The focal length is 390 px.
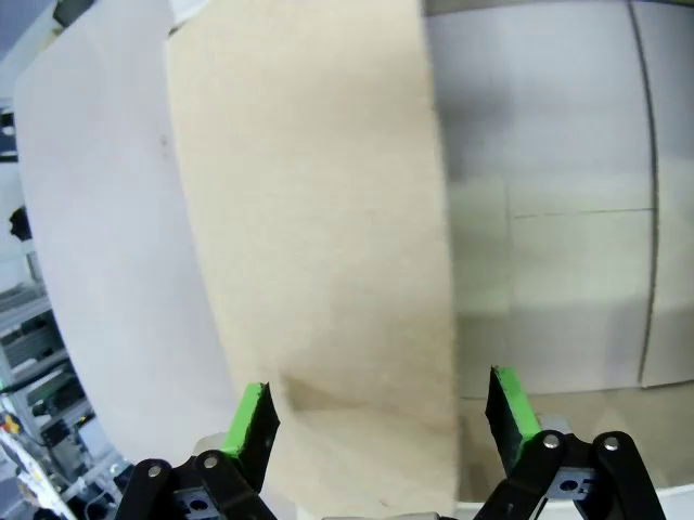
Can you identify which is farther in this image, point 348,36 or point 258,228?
point 258,228

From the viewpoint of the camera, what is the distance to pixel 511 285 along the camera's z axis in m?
0.23

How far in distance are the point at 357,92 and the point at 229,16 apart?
0.07 metres

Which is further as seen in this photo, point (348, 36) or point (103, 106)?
point (103, 106)

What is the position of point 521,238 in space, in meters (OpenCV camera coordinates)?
(0.103, -0.016, 0.217)

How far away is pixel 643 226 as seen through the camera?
0.609ft

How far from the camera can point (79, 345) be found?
1.464 feet

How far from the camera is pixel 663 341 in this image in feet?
0.64

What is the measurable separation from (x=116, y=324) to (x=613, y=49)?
1.660ft

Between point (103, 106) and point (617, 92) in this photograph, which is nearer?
point (617, 92)

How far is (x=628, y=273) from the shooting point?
197 millimetres

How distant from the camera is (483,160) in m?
0.21

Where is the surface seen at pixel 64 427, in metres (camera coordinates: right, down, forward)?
(-1.301, 0.745, 1.375)

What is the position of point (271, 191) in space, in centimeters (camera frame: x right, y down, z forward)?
(-2.5, -2.5, 12.7)

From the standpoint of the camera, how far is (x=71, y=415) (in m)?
1.43

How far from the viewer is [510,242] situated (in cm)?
22.0

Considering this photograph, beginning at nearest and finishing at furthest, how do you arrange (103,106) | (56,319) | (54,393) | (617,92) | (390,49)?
(390,49) < (617,92) < (103,106) < (56,319) < (54,393)

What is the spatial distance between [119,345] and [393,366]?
1.318 feet

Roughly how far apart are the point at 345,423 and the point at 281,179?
0.09 m

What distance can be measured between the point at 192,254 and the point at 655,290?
0.34 meters

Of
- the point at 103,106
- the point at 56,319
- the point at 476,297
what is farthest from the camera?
the point at 56,319

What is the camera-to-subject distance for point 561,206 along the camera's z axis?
0.20 m

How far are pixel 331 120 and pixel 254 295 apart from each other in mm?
77
